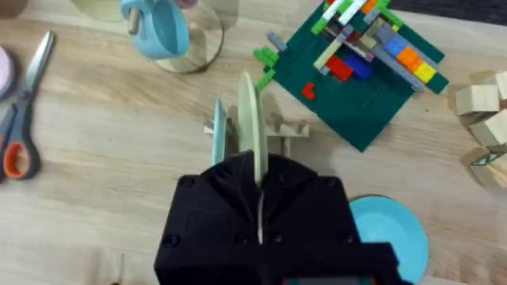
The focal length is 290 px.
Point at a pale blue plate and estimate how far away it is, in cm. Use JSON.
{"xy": [388, 222], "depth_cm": 33.7}
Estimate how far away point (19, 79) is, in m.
0.387
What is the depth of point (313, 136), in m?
0.358
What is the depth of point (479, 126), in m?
0.329
